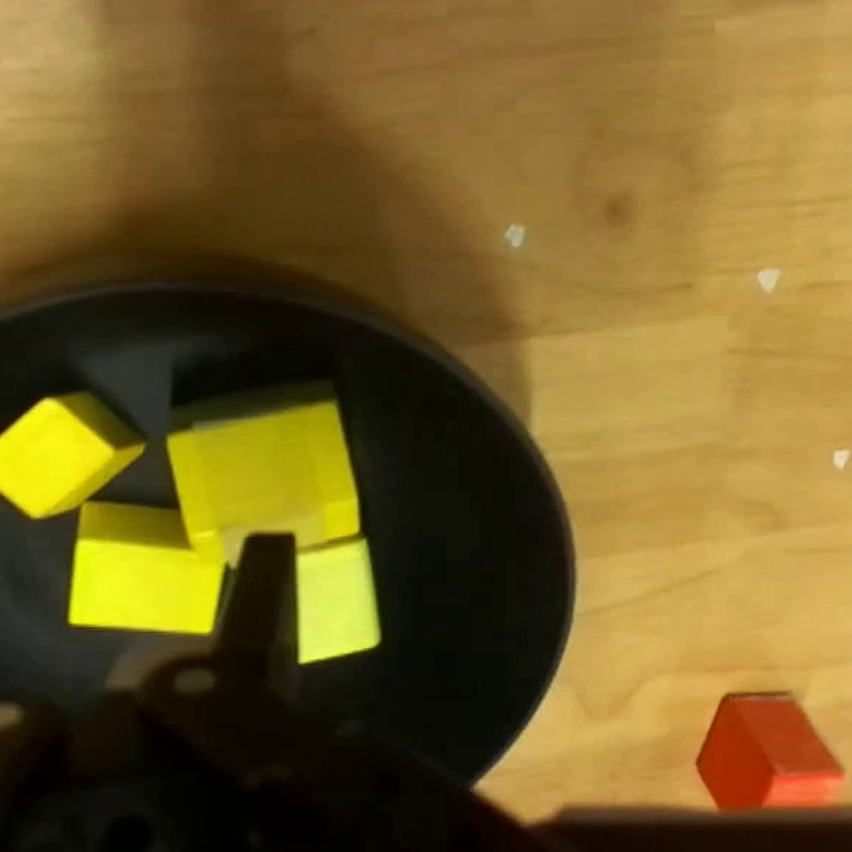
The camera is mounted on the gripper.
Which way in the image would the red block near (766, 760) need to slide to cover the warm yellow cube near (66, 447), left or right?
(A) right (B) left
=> B
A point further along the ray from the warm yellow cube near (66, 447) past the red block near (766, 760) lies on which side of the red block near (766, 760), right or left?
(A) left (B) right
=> B
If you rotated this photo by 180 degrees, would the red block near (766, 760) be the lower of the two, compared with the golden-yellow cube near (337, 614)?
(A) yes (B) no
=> B
